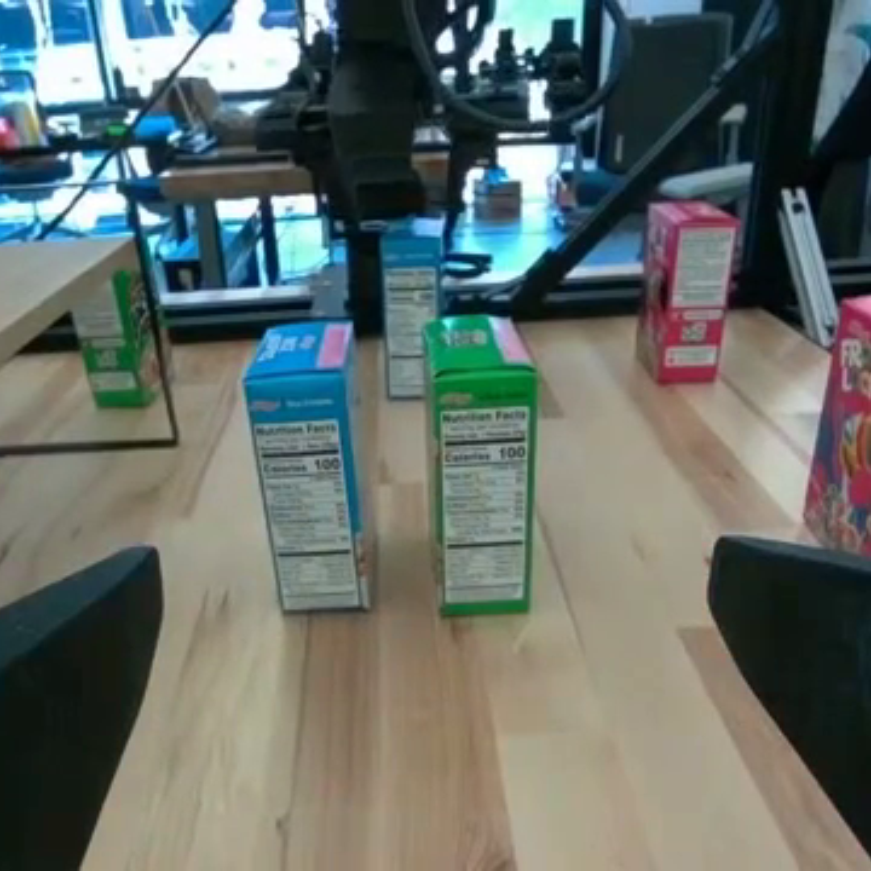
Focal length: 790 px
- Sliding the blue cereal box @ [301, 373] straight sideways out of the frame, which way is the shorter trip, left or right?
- left
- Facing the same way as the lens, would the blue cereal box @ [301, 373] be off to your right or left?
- left
